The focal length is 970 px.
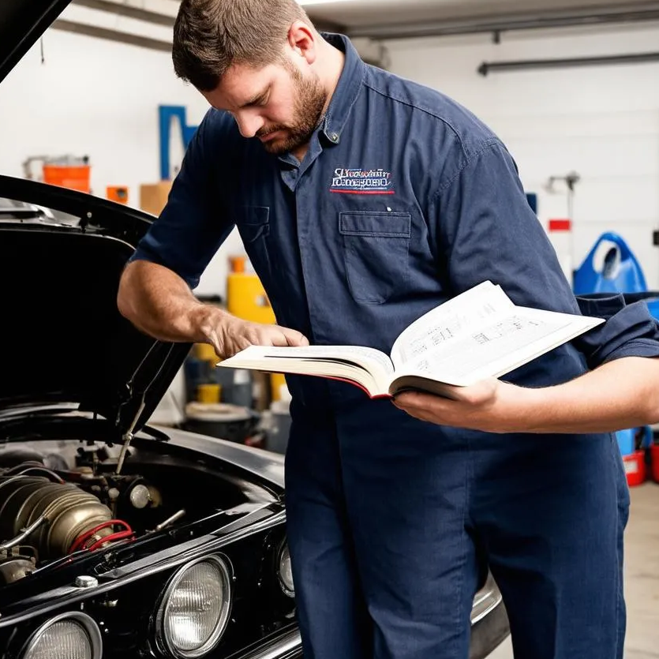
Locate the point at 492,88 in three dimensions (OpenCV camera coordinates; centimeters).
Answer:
(147, -218, 875)

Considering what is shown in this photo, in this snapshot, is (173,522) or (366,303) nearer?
(366,303)

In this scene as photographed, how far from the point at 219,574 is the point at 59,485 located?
1.72ft

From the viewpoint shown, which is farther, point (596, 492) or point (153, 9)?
point (153, 9)

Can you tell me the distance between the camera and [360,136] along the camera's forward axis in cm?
163

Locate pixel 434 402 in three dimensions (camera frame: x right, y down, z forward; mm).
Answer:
(140, 97, 1299)

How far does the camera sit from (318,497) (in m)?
1.74

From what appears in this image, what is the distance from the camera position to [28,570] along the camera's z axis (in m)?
2.02

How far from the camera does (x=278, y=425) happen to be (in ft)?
20.5

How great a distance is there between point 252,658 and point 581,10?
24.4 ft

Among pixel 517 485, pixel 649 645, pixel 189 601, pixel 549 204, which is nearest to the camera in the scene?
pixel 517 485

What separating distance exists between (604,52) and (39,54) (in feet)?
15.5

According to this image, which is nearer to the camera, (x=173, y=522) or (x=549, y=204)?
(x=173, y=522)

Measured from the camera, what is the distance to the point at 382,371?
1.33m

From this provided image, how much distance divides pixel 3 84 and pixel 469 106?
438cm

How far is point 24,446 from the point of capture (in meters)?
2.65

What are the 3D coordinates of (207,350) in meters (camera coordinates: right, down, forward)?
(-0.90, 0.16, 7.15)

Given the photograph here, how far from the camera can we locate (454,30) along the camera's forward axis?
862cm

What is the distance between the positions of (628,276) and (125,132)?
12.0 ft

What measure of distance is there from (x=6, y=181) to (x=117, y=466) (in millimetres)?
822

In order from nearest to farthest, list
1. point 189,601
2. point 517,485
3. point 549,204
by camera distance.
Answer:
1. point 517,485
2. point 189,601
3. point 549,204

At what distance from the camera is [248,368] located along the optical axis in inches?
55.5

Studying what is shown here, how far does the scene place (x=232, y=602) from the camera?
6.65ft
